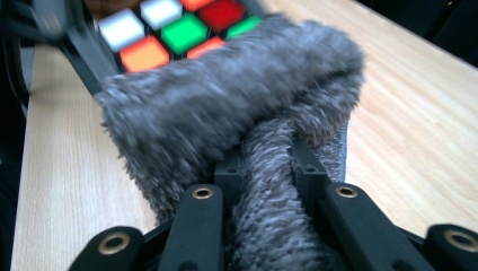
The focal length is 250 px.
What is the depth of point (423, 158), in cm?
25.1
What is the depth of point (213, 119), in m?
0.087
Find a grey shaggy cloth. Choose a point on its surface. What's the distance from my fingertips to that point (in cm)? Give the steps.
Where the fingertips would meet: at (257, 149), depth ~ 11.2 cm
Grey shaggy cloth: at (266, 93), depth ~ 9.2 cm
Forward = object depth - fingertip depth = 9.2 - 11.2 = -2.0 cm
Right of the fingertips ~ 0.2 cm
Down from the fingertips ~ -2.2 cm
Distance = sqrt(forward**2 + right**2 + down**2) = sqrt((-2.0)**2 + 0.2**2 + (-2.2)**2) = 3.0 cm
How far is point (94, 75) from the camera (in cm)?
14.3
